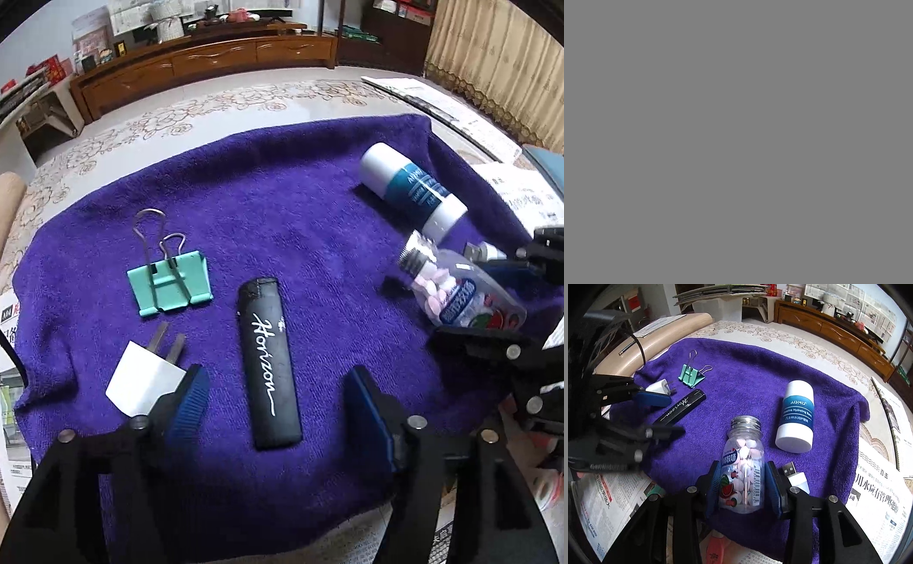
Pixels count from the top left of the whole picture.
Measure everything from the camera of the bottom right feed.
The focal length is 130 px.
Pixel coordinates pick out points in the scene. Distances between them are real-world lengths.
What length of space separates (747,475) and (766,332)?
365 millimetres

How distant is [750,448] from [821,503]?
0.065 meters

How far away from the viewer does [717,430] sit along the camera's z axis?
5.72 inches

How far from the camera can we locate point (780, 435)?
4.44 inches

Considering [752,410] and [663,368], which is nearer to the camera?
[752,410]

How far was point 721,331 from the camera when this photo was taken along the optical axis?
0.972ft

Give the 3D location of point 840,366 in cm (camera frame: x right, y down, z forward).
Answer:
(22.5, -15.0, 22.1)

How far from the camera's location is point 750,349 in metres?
0.175

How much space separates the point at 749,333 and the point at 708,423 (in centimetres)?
29.3

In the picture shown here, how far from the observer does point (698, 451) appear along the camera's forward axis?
5.29 inches

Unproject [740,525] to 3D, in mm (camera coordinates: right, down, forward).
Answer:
(-2, 84, 96)

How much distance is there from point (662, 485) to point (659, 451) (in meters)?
0.040

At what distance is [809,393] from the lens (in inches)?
4.92

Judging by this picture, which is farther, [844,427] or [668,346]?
[668,346]

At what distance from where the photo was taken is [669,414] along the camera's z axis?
0.146 m

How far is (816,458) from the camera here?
0.127m

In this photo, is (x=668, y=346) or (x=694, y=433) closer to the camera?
(x=694, y=433)

